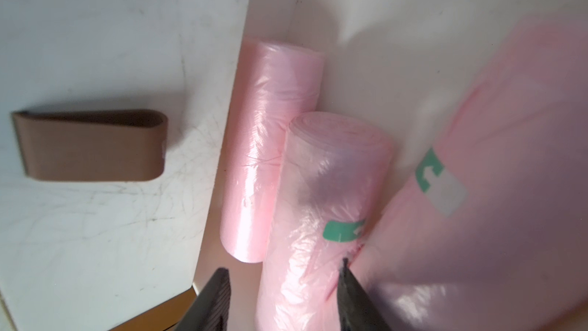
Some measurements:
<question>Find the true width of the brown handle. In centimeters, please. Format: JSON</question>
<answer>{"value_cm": 2.1}</answer>
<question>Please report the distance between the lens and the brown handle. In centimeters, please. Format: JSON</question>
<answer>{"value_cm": 7.4}</answer>
